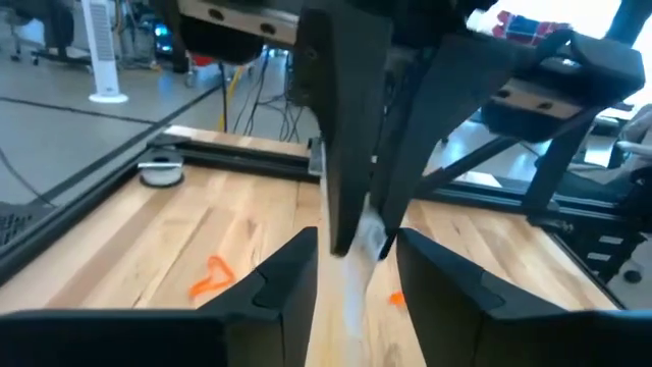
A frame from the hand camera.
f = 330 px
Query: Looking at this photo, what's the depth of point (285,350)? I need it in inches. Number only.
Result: 2.5
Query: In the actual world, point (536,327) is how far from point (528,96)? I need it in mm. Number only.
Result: 123
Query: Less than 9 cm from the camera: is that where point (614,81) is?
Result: no
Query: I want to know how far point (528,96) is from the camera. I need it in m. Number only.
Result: 0.139
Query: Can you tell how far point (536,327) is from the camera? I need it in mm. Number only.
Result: 46
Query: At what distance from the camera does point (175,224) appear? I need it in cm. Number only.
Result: 45.0
